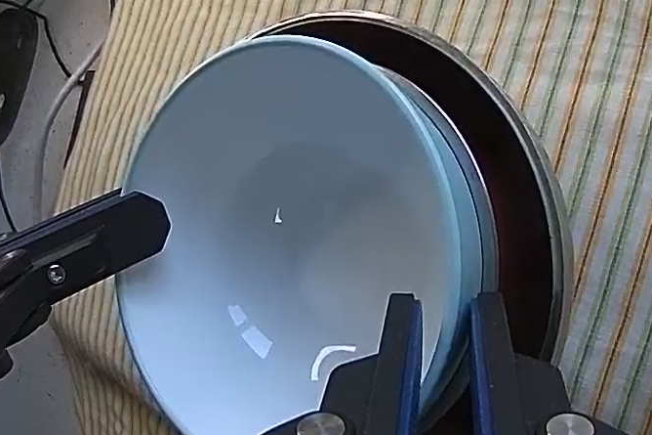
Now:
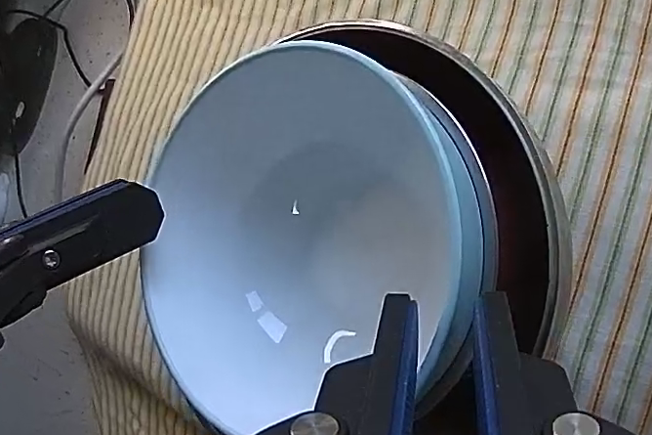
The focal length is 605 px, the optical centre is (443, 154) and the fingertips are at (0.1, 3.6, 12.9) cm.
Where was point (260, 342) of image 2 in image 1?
[244, 357]
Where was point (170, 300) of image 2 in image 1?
[148, 304]
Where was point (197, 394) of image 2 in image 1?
[176, 411]
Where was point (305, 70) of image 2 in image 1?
[291, 67]
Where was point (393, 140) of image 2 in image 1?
[384, 140]
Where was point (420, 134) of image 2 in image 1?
[411, 133]
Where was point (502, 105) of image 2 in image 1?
[497, 100]
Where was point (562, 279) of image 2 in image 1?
[563, 283]
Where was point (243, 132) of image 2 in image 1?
[222, 131]
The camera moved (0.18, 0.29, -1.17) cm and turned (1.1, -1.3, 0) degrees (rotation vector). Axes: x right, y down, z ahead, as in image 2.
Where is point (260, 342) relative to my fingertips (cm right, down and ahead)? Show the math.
Match in image 1: (244, 357)
Lens distortion: too large to triangulate
Estimated depth ≈ 17.1 cm
Right of the camera ≈ -5.5 cm
Down from the camera ≈ 5.7 cm
Offset = (right, down, depth) − fingertips = (-5.5, 5.7, 17.1) − (0.1, 3.6, 12.9) = (-5.6, 2.1, 4.2) cm
Between the fingers? no
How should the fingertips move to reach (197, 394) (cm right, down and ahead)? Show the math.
Match in image 1: (176, 411)
Lens distortion: too large to triangulate
Estimated depth ≈ 15.9 cm
Right of the camera ≈ -7.3 cm
Down from the camera ≈ 7.1 cm
Offset = (right, down, depth) − fingertips = (-7.3, 7.1, 15.9) − (0.1, 3.6, 12.9) = (-7.4, 3.5, 3.0) cm
Between the fingers? no
